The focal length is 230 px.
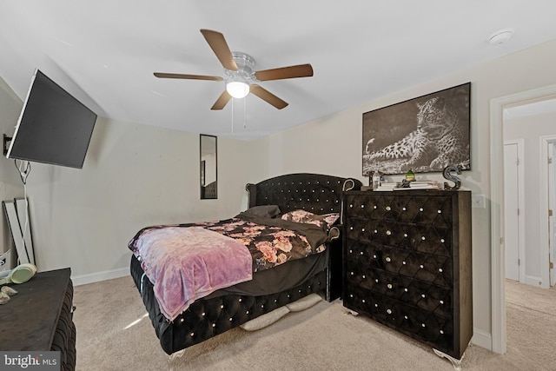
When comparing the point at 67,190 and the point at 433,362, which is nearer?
the point at 433,362

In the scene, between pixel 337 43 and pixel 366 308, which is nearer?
pixel 337 43

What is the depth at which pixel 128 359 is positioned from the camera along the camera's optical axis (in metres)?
1.84

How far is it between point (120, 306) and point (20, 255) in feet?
4.20

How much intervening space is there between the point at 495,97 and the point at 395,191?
115 centimetres

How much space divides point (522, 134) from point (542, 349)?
2.89 m

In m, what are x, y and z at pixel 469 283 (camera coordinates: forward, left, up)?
(2.02, -1.67, -0.86)

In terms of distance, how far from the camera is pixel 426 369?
175cm

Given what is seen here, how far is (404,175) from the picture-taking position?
2.62 meters

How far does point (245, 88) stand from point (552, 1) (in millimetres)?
2069

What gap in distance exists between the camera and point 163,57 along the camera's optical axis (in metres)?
1.96

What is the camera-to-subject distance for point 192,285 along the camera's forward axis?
67.9 inches

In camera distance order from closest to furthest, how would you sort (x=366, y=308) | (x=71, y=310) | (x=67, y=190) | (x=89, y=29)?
(x=71, y=310), (x=89, y=29), (x=366, y=308), (x=67, y=190)

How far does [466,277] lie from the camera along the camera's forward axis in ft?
6.47

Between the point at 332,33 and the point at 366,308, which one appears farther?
the point at 366,308

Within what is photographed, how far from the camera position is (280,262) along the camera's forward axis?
7.32 feet

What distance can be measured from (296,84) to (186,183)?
9.34ft

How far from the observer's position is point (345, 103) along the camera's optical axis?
3.05 metres

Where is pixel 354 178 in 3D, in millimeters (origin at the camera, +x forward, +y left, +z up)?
(3113, -1023, 94)

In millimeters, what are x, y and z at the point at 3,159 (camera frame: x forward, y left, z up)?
(2473, 2938, 279)

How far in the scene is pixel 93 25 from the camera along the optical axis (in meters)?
1.59

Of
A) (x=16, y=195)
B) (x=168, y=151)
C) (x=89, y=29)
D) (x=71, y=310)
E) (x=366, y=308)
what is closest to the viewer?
(x=71, y=310)

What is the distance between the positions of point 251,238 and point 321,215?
126 centimetres
